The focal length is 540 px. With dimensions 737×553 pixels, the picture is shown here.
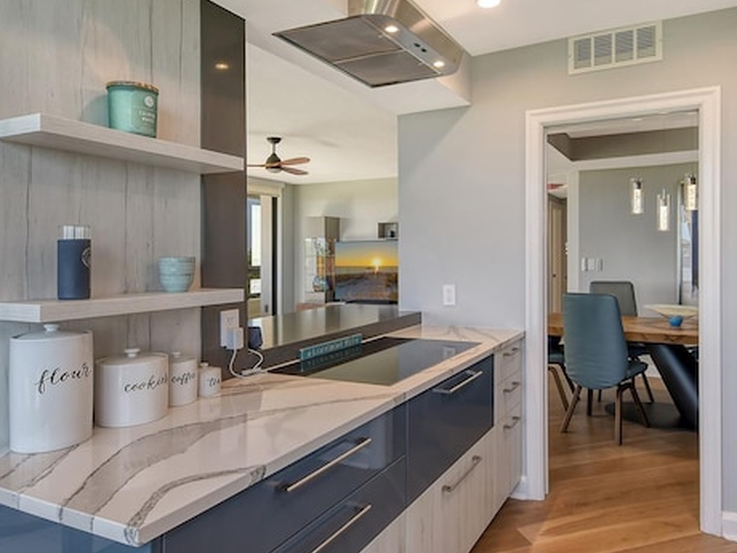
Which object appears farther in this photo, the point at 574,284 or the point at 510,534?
the point at 574,284

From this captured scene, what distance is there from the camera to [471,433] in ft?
6.75

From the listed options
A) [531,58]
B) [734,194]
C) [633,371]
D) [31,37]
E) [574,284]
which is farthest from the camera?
[574,284]

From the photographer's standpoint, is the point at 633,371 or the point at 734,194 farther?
the point at 633,371

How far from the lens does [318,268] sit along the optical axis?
8.17 metres

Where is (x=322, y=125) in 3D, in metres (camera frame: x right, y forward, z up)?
(-0.39, 4.77, 1.33)

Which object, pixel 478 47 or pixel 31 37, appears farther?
pixel 478 47

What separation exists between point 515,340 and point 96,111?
6.26 feet

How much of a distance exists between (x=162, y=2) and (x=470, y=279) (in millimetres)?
1833

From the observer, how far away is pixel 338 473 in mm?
1291

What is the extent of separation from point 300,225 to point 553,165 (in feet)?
14.4

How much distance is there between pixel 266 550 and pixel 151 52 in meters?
1.30

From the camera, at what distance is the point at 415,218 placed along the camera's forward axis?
2923 mm

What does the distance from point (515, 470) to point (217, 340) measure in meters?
1.66

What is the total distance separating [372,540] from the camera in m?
1.42

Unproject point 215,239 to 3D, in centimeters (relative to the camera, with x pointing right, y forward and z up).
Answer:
(-48, 174, 12)

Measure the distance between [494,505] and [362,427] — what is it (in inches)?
50.1

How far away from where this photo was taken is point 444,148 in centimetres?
283

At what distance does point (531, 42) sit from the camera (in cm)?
254

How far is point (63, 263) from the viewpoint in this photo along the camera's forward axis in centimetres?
124

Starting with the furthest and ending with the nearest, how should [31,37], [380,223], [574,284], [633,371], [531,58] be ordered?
[380,223] → [574,284] → [633,371] → [531,58] → [31,37]

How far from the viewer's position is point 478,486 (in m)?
2.14

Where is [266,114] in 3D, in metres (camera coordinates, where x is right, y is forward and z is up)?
(-0.81, 4.40, 1.31)
